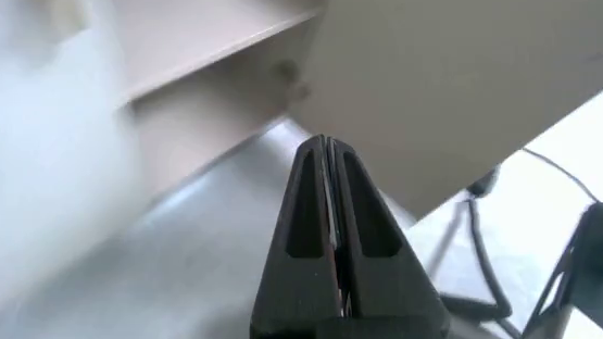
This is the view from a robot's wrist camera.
(1) How far back from the lens is the surface at (x=339, y=107)?
A: 145 centimetres B: 71 centimetres
Solution: B: 71 centimetres
(2) Is the surface at (x=160, y=330) further back in the scene than the surface at (x=572, y=73)?
A: Yes B: No
Solution: A: Yes
(3) For the log: distance between the surface at (x=160, y=330) and the surface at (x=452, y=77)?
A: 36 centimetres B: 68 centimetres
Solution: B: 68 centimetres
(4) What is the true 3D distance from the surface at (x=572, y=73) to the surface at (x=477, y=99)?
A: 12 centimetres B: 25 centimetres
Solution: A: 12 centimetres
